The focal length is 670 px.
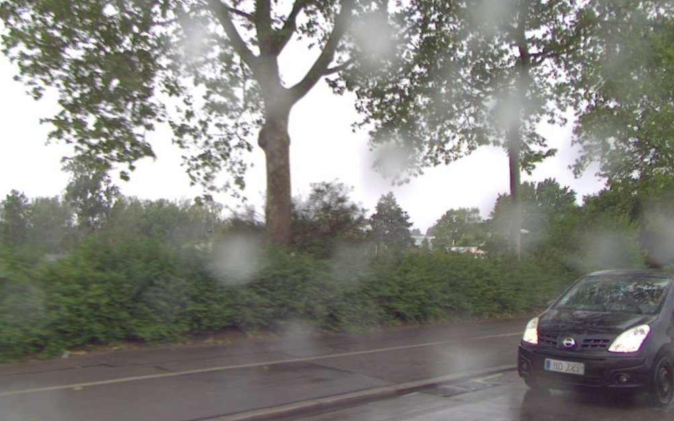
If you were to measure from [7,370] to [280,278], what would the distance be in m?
5.31

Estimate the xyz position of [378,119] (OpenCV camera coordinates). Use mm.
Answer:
(1036, -2241, 17584)

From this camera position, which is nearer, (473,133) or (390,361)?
(390,361)

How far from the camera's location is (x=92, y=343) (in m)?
9.63

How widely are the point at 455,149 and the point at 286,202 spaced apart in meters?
12.2

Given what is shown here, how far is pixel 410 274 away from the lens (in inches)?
572

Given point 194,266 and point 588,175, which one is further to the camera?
point 588,175

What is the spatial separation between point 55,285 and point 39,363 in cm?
130

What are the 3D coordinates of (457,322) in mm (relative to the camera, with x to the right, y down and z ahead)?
(2721, 2471, 15413)

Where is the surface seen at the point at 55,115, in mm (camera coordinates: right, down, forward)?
(-5030, -1650, 11721)

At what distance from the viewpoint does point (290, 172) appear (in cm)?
1442

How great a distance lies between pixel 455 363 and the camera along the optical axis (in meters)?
9.86

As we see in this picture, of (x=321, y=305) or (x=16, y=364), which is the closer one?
(x=16, y=364)

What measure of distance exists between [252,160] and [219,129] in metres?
1.60

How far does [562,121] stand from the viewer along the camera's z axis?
78.4ft

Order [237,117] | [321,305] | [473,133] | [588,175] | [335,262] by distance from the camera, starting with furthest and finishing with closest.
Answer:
1. [588,175]
2. [473,133]
3. [237,117]
4. [335,262]
5. [321,305]

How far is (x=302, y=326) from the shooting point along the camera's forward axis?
12.6m

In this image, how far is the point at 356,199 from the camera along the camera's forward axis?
53.9 ft

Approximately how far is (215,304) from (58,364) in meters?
3.01

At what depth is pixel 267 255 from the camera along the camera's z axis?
533 inches

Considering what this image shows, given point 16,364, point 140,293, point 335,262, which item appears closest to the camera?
point 16,364

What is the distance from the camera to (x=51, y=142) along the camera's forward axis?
40.3 ft

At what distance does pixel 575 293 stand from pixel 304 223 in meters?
6.86
